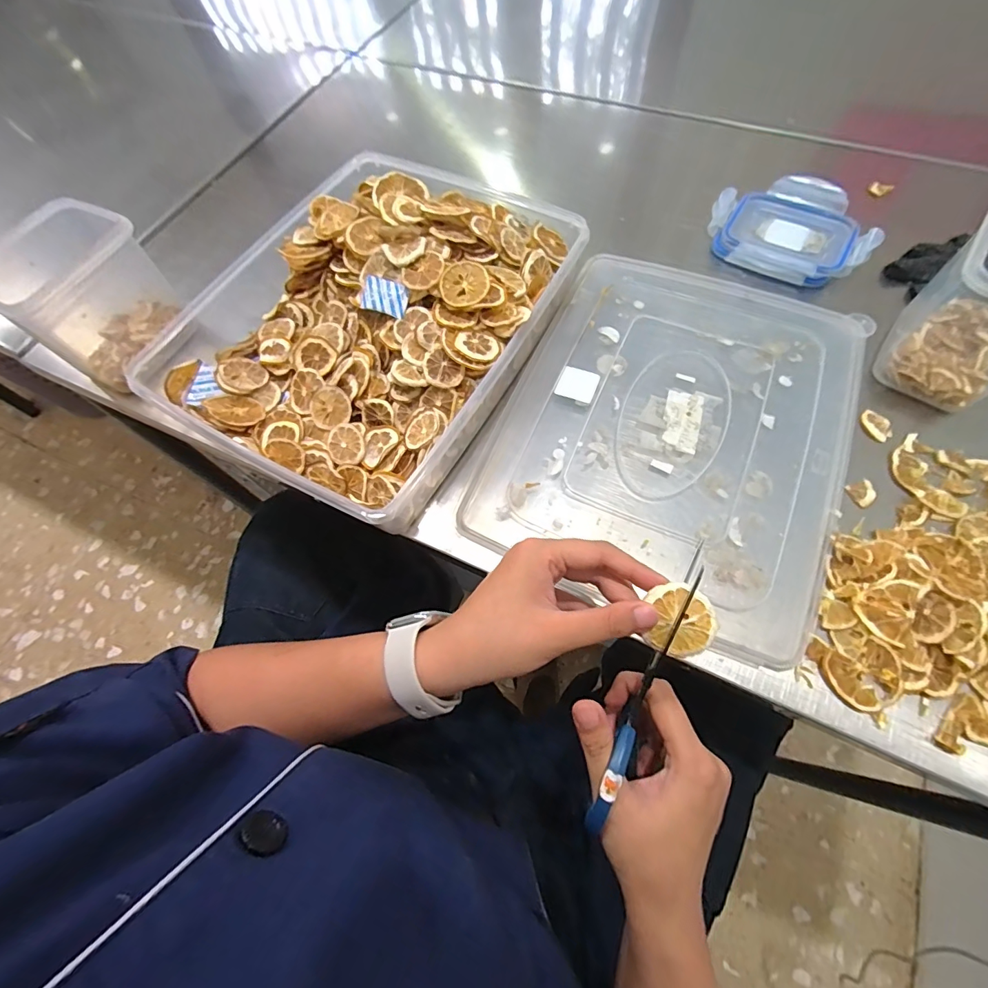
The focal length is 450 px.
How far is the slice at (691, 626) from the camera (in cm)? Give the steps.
Opposite edges: (680, 583), (680, 659)
Actual size ≈ 4.4 cm
Size in the image = 659 - 583 = 76 px
Depth = focal length · actual size / size in the image = 450 · 4.4 / 76 = 26.1 cm
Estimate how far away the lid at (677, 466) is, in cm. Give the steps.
Opposite edges: (495, 421), (838, 511)
Actual size ≈ 32.4 cm
Size in the image = √((838 - 495)² + (511 - 421)²) = 355 px
Depth = focal length · actual size / size in the image = 450 · 32.4 / 355 = 41.1 cm
